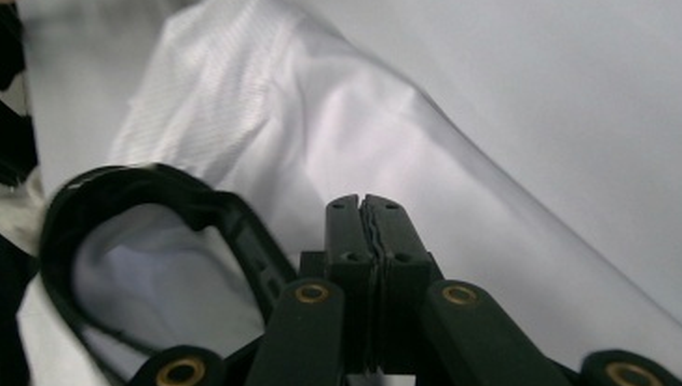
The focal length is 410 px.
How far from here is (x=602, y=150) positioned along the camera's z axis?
13.7cm

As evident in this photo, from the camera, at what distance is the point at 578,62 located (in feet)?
0.488

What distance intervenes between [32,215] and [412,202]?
0.325 metres

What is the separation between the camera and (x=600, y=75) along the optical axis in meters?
0.145

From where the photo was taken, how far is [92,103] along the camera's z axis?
247mm

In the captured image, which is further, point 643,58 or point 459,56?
point 459,56

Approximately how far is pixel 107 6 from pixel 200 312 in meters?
0.234

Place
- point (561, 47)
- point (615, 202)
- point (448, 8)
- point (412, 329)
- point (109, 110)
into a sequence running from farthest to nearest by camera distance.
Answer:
point (109, 110) → point (448, 8) → point (561, 47) → point (615, 202) → point (412, 329)

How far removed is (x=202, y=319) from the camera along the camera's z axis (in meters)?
0.165

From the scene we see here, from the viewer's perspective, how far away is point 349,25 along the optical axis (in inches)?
7.52

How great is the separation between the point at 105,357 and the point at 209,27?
125 mm

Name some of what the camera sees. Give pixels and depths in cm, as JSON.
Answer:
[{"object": "waistband", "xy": [150, 245], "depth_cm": 16.6}]

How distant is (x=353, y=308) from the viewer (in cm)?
7.7

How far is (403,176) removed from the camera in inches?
6.14

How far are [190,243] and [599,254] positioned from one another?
15.0cm

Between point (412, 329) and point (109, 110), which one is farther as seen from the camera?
point (109, 110)

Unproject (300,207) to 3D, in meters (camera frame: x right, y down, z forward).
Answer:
(-0.017, 0.006, 0.168)

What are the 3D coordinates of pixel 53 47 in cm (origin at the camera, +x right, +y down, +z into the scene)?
(-21.1, -10.7, 28.5)
